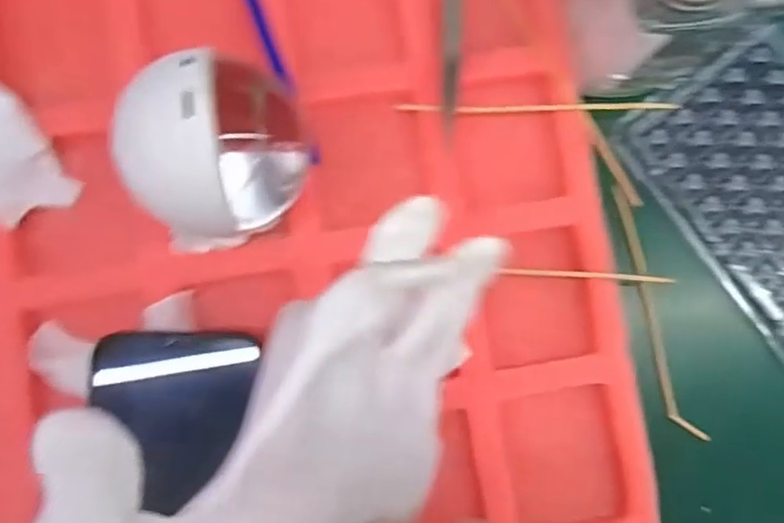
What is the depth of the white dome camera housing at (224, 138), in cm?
26.7
